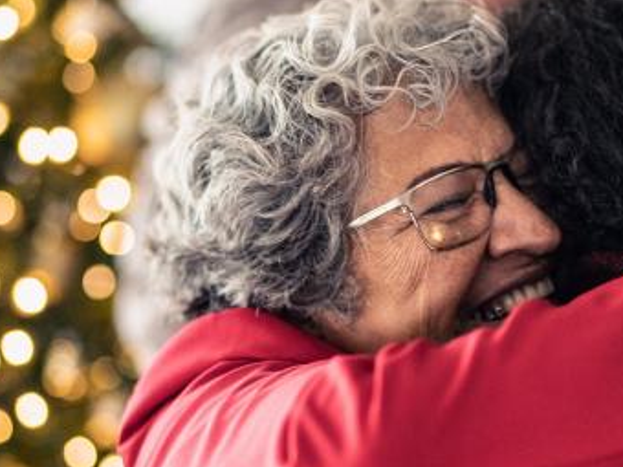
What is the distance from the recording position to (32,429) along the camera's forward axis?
2481 mm

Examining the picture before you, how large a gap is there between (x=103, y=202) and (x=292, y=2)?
1.63 feet

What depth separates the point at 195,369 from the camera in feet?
4.42

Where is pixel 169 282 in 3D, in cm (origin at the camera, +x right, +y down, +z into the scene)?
(-16, 6, 154)

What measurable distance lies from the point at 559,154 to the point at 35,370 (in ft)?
4.50

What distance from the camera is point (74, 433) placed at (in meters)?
2.51

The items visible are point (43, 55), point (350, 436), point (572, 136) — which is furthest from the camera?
point (43, 55)

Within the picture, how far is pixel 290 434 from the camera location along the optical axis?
43.6 inches

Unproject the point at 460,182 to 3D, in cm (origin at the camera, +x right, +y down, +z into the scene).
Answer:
(15, -5, 139)

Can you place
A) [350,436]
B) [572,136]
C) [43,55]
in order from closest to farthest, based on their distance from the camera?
1. [350,436]
2. [572,136]
3. [43,55]

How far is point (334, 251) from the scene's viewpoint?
4.57 feet

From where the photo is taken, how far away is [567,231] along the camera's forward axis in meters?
1.40

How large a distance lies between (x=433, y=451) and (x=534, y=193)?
0.42 metres

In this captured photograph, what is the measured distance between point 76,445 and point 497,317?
124 cm

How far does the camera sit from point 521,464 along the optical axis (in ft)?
3.56

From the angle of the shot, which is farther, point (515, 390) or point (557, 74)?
point (557, 74)

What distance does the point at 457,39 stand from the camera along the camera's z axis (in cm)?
143

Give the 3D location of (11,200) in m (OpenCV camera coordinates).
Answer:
(-0.54, -0.06, 2.42)

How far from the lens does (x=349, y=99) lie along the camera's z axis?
1.39 metres

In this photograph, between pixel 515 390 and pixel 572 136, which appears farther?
pixel 572 136

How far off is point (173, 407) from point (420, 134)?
38cm

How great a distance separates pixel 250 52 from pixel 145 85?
97cm
